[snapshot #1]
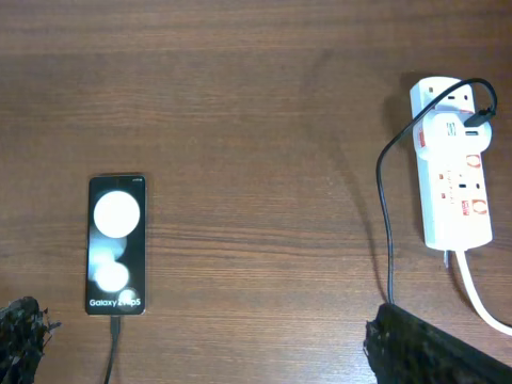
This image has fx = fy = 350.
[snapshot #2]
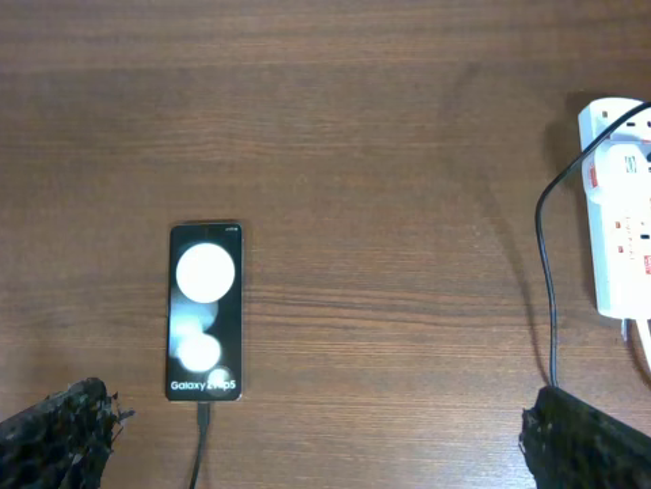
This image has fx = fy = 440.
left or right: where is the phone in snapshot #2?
left

